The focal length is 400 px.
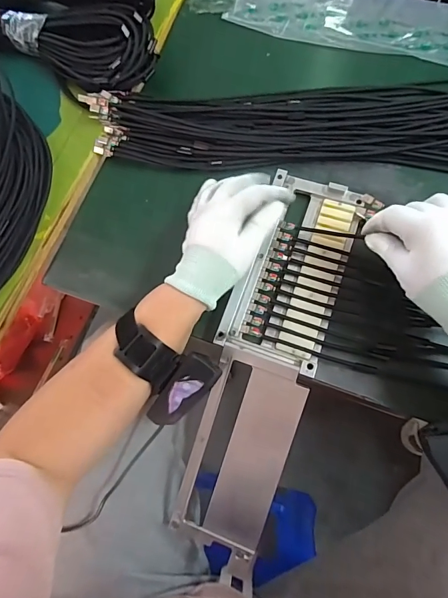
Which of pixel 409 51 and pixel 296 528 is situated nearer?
pixel 409 51

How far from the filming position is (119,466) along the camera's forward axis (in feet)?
1.299

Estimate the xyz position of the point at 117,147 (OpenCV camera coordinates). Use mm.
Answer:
(-124, -175, 453)

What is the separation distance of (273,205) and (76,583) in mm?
407

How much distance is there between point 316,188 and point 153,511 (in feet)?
1.250

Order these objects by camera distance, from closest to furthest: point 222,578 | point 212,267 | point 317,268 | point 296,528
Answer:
point 212,267 < point 317,268 < point 222,578 < point 296,528

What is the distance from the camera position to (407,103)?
0.442 m

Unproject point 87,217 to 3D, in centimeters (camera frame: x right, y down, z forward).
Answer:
(-15.5, -9.3, 44.5)

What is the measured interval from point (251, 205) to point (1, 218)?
27.0cm

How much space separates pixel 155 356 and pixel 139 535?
0.672ft

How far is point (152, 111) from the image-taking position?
18.18 inches

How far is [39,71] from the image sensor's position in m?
0.515

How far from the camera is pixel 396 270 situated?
0.338 meters

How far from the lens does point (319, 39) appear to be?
481 millimetres

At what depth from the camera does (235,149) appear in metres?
0.452

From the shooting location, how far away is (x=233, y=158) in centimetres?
44.9

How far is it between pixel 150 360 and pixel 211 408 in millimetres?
90

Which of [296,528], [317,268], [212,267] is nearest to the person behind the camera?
[212,267]

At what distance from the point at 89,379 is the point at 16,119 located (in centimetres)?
30.7

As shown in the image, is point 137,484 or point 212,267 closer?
point 212,267

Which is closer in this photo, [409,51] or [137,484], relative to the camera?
[137,484]

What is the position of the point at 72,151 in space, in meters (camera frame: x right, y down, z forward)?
(-0.176, -0.172, 0.453)

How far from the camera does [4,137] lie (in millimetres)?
428
